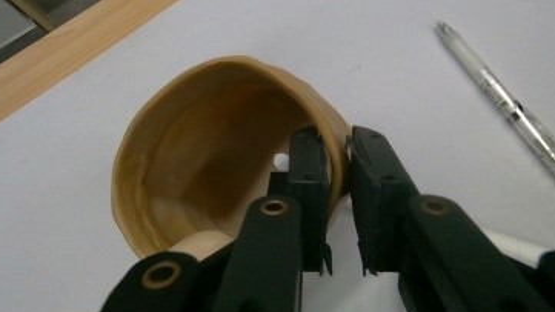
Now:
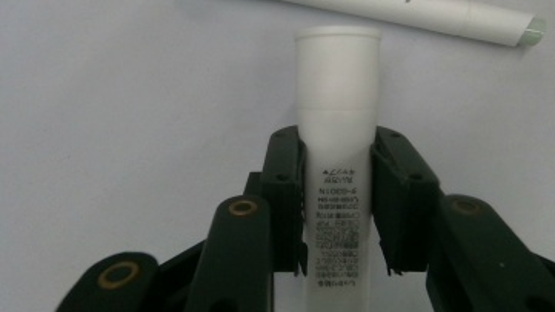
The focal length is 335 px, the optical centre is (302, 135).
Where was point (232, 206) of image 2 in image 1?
on the gripper
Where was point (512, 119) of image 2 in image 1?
out of view
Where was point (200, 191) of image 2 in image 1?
out of view
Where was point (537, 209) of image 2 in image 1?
out of view
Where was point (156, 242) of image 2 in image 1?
out of view
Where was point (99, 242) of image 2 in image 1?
out of view
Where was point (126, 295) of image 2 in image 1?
on the gripper
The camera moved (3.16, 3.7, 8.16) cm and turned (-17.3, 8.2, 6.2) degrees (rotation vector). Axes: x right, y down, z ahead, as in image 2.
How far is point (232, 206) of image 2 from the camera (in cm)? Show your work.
Same point in image 1: it moves with the camera, so can't triangulate
Estimated depth ≈ 6.9 cm
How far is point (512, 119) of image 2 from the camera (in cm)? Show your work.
Same point in image 1: out of view, so can't triangulate
Estimated depth ≈ 12.8 cm
